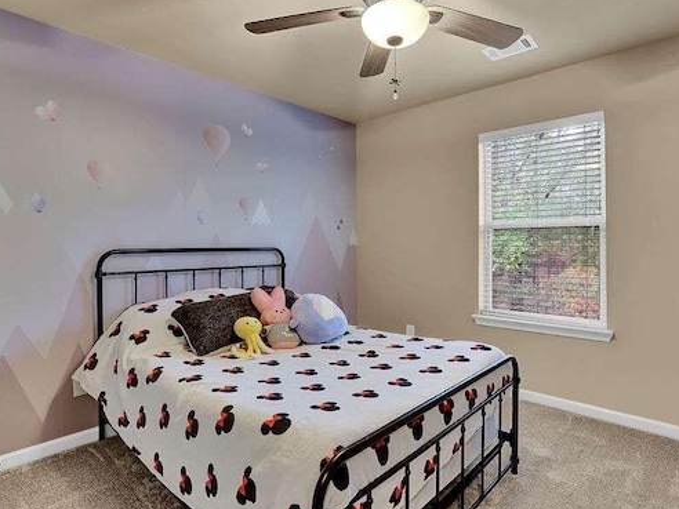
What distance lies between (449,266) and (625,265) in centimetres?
124

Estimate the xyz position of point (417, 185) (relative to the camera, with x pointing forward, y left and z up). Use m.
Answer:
(3.80, -0.67, 0.59)

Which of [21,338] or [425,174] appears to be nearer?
[21,338]

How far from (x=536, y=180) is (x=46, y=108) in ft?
10.1

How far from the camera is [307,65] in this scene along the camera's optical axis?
2.89 meters

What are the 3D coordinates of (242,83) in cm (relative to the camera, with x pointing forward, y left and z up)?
(321, 71, 125)

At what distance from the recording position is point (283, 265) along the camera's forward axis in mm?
3573

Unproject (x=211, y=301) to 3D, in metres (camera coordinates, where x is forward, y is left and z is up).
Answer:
(2.52, 0.72, -0.26)

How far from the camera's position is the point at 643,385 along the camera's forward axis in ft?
8.89

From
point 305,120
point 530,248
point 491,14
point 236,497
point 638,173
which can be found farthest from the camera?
point 305,120

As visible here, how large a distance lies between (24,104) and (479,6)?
240 centimetres

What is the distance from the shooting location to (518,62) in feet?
9.36

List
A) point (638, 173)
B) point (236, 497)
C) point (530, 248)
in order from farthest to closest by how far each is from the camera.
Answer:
point (530, 248)
point (638, 173)
point (236, 497)

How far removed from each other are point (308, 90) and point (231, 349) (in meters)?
2.04

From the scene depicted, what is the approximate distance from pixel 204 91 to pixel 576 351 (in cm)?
308

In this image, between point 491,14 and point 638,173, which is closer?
point 491,14

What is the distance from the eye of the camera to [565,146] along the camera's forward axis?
2.99 m

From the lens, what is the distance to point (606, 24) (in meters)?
2.35

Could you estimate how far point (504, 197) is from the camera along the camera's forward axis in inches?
131

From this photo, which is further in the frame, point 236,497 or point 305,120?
point 305,120

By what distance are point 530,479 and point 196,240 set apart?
240 cm

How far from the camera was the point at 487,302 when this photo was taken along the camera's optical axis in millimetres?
3446

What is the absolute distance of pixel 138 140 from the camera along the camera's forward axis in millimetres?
2757
